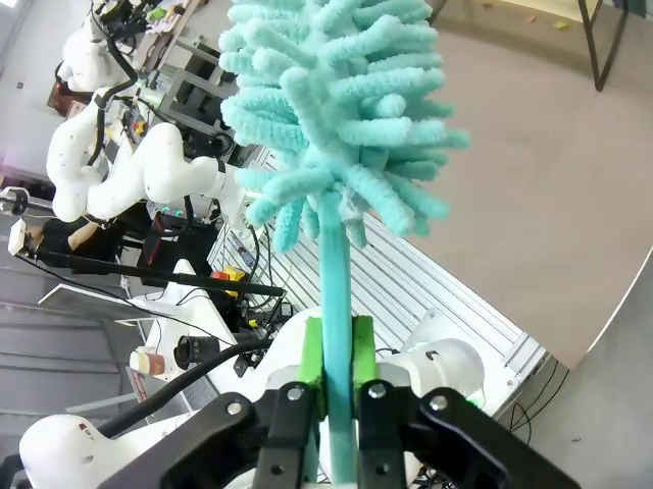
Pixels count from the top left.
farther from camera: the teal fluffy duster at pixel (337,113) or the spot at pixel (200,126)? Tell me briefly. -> The farther one is the spot at pixel (200,126).
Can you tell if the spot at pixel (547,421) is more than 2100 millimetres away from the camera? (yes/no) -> no
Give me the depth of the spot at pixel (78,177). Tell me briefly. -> The camera is 898 millimetres from the spot at pixel (78,177).
